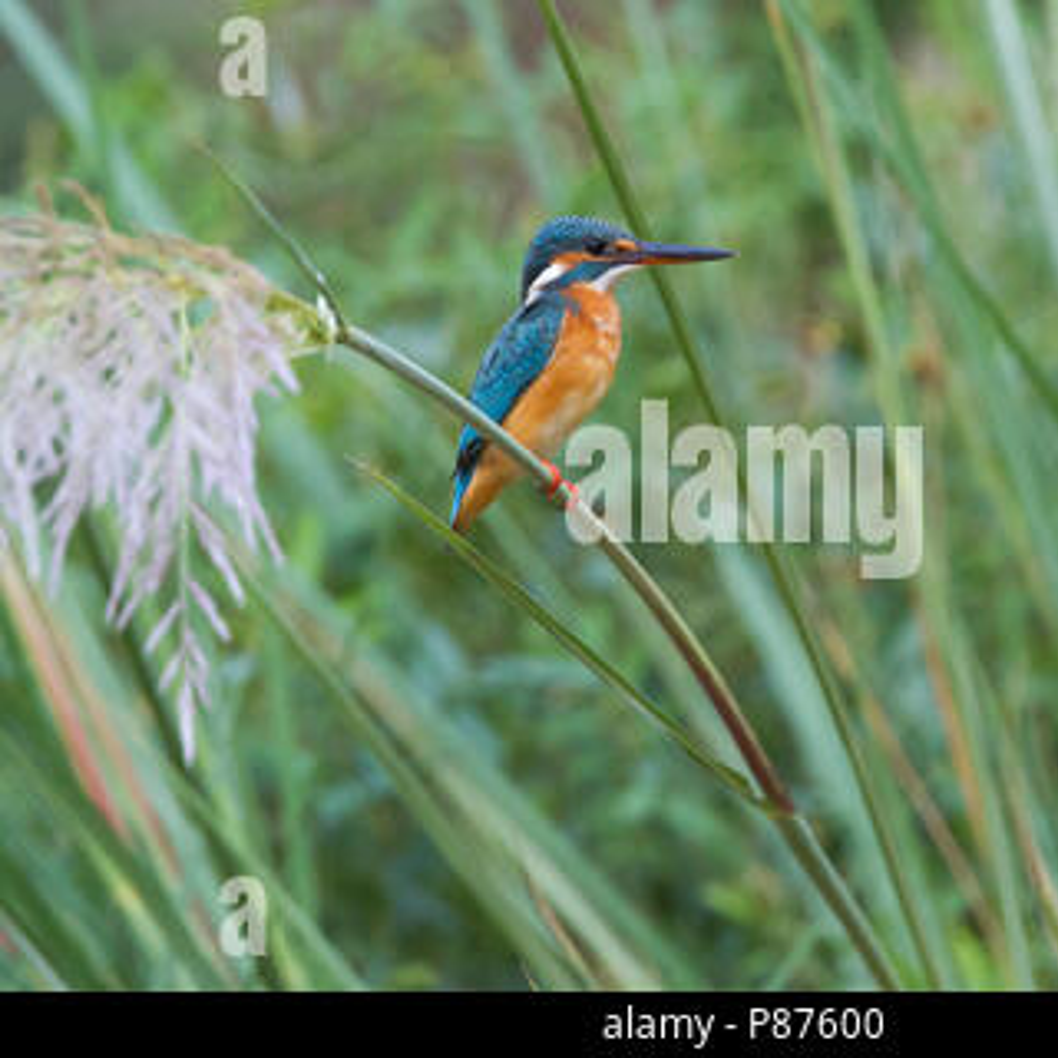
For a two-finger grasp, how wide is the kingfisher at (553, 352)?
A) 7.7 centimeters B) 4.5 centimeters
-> B
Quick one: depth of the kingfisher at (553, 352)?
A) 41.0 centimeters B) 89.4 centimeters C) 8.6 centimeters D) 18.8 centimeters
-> B
